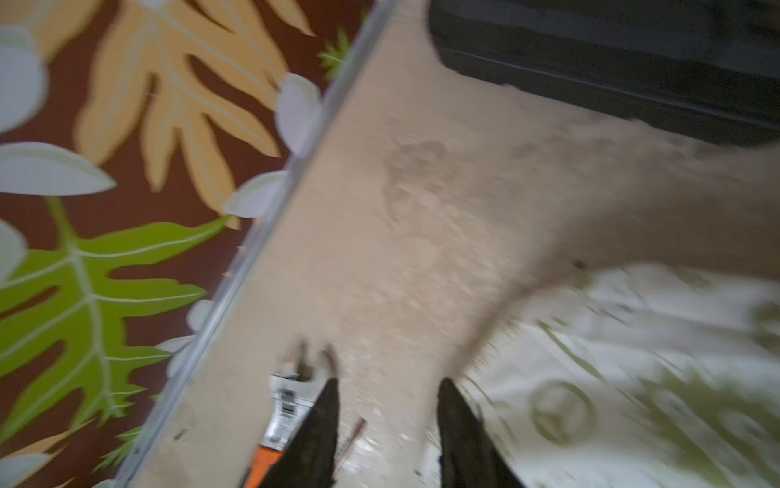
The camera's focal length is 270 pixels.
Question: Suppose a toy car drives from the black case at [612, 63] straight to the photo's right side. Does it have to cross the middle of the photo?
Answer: No.

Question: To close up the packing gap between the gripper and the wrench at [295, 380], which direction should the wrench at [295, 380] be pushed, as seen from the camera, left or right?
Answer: Right.

